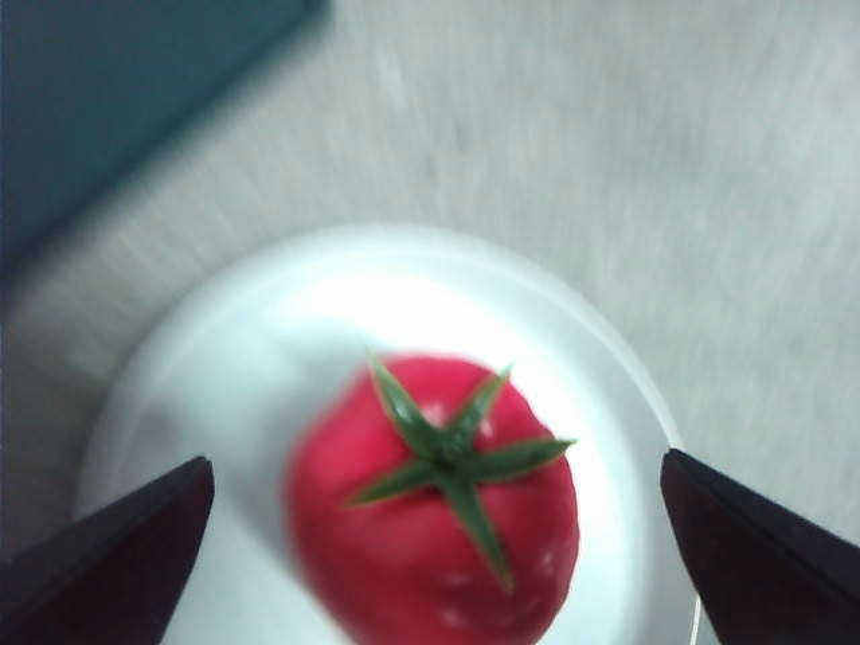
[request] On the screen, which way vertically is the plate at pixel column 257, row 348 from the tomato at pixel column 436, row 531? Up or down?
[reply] up
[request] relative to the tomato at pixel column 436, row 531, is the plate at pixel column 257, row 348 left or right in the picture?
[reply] left
